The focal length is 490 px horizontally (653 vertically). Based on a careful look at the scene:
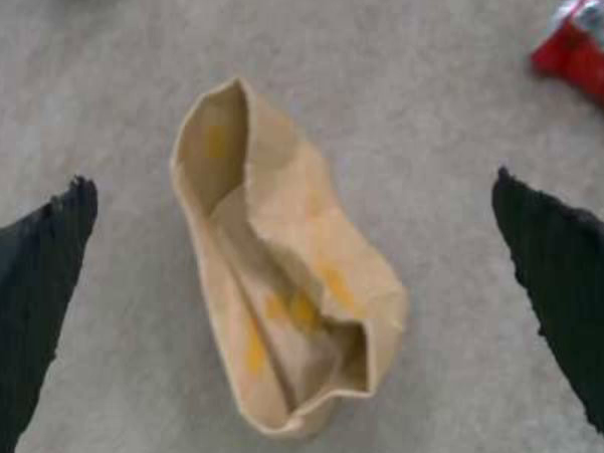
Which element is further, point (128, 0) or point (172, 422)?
point (128, 0)

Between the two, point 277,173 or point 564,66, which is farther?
point 564,66

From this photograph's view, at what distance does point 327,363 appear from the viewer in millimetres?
309

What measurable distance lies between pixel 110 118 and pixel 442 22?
28.6 cm

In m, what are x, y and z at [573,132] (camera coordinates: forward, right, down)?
(0.378, 0.200, -0.053)

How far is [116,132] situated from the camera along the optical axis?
391 millimetres

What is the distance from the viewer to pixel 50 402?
0.320 meters

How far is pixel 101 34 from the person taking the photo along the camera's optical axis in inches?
16.72

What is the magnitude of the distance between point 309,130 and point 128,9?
0.197 metres

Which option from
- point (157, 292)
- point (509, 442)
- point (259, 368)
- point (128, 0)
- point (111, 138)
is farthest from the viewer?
point (128, 0)

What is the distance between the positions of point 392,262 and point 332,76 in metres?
0.129

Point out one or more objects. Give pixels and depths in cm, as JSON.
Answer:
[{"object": "crumpled brown paper", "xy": [283, 268], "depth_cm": 31.7}]

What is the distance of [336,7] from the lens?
16.74 inches

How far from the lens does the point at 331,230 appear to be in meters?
0.345

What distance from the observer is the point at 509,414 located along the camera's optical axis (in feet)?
1.030

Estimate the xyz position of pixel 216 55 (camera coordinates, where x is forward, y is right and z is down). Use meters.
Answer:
(0.413, -0.074, -0.111)

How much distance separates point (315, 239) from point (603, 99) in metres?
0.230

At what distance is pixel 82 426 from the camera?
315 mm
